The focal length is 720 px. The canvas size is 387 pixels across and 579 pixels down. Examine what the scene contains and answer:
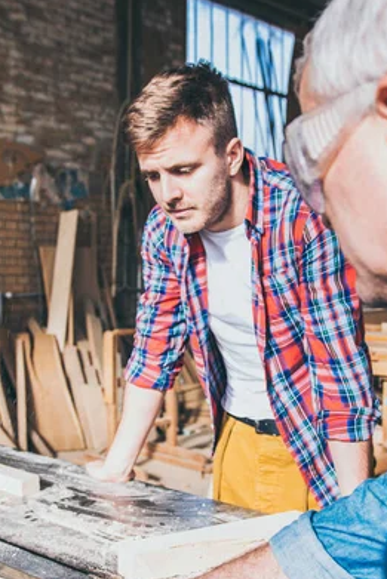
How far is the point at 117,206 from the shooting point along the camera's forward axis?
781 cm

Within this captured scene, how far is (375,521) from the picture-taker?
4.17 feet

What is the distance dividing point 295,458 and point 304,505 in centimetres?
27

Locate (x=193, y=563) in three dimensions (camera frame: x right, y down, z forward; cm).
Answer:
(0, 62, 159)

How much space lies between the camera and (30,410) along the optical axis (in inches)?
252

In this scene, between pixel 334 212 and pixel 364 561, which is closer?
pixel 334 212

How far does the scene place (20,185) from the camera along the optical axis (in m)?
7.25

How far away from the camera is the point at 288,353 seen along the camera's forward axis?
244 cm

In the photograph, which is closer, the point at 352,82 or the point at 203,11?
the point at 352,82

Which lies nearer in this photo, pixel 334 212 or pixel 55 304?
pixel 334 212

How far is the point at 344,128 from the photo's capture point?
31.4 inches

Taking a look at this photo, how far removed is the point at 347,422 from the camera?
221 cm

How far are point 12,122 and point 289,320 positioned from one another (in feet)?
18.1

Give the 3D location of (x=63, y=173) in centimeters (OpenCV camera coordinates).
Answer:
(-137, -121, 763)

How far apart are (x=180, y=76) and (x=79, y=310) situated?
16.7 ft

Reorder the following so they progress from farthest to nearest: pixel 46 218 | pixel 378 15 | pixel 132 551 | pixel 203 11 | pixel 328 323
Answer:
pixel 203 11, pixel 46 218, pixel 328 323, pixel 132 551, pixel 378 15

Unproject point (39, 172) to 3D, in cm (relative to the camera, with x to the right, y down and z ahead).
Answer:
(-157, -119, 740)

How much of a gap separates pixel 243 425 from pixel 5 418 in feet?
12.6

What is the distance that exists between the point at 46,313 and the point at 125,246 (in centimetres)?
127

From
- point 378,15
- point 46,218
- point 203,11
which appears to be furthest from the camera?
point 203,11

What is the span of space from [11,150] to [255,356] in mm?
5250

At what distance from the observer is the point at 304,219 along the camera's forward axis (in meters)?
2.34

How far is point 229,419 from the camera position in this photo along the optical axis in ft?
8.98
